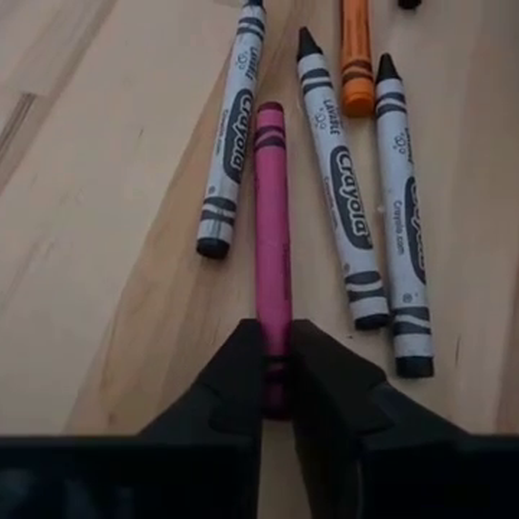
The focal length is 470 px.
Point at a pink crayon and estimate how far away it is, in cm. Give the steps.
Pixel: (273, 235)
Edge pixels: (267, 103), (277, 417)
Size in pixels = √((277 − 267)² + (417 − 103)²) = 314 px
Real size ≈ 8.3 cm
Depth = focal length × real size ÷ size in pixels = 470 × 8.3 ÷ 314 = 12.4 cm
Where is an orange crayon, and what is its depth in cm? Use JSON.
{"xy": [356, 33], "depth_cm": 13.7}
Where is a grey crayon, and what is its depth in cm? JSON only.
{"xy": [366, 293], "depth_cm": 11.2}
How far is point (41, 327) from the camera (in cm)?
11.6
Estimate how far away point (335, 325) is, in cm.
11.6
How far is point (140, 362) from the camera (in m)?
0.11
